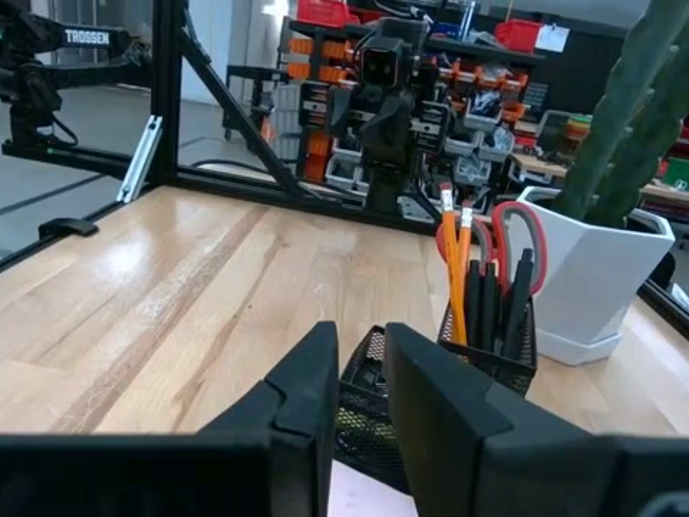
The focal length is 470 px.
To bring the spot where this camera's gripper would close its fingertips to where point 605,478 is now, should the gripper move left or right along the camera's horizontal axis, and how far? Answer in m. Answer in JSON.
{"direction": "right", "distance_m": 0.018}

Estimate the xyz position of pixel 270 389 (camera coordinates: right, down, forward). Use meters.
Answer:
(-0.011, 0.020, 0.070)

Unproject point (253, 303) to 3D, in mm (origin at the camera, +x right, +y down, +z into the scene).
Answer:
(-91, 45, 455)

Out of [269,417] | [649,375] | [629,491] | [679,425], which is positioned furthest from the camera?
[649,375]

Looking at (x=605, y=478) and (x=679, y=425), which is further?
(x=679, y=425)

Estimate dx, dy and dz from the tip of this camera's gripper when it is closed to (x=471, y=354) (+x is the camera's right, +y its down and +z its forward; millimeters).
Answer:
(65, 33, 146)

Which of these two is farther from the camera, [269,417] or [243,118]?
[243,118]

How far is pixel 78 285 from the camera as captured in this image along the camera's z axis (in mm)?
424

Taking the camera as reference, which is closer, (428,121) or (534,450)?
(534,450)

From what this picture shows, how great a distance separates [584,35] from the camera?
3937 millimetres

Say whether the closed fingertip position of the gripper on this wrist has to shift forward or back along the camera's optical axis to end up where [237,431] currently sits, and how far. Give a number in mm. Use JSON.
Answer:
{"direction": "back", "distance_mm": 52}

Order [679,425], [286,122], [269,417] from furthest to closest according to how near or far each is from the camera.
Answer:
[286,122] → [679,425] → [269,417]

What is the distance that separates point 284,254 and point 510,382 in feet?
1.205

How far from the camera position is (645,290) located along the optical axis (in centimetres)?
66.1

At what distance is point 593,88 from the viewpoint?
4.018 m

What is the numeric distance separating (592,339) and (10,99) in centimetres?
86.8

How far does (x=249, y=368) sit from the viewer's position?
14.18 inches

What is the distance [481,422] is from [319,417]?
2.2cm

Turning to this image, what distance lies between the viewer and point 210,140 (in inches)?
159.80

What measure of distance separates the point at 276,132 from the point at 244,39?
280.3 cm

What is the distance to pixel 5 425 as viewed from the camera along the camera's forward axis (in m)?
0.263

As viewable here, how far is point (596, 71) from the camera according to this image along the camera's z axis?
399.1cm

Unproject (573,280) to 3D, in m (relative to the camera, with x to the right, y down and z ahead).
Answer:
(0.199, 0.020, 0.419)

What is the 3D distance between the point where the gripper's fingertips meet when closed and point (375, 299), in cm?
40.3

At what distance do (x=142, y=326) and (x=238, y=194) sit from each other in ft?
1.288

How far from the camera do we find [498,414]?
0.065 m

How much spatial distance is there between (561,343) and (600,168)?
0.162m
